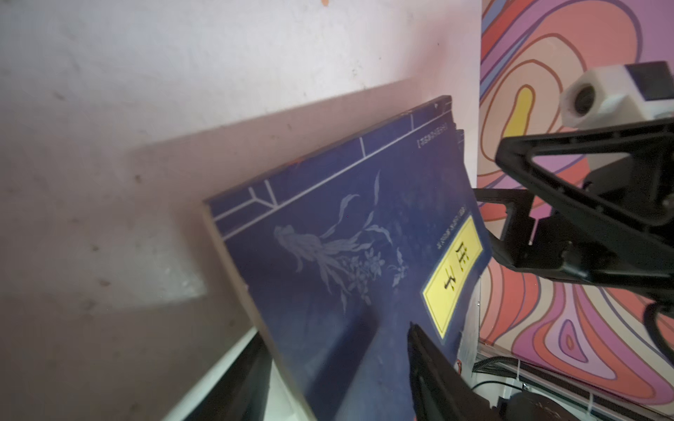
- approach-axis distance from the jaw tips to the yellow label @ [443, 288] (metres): 0.053
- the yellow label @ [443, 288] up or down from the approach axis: down
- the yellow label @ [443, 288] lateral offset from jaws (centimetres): right: 6.9
